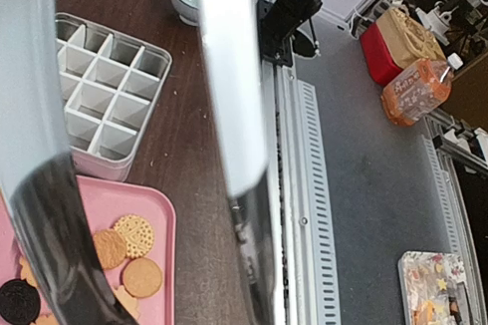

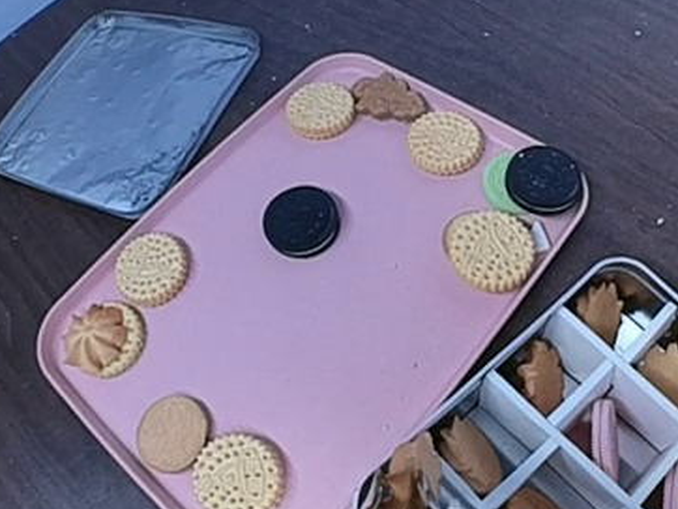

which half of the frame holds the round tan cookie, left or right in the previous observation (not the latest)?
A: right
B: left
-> B
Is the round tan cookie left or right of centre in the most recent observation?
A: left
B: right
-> B
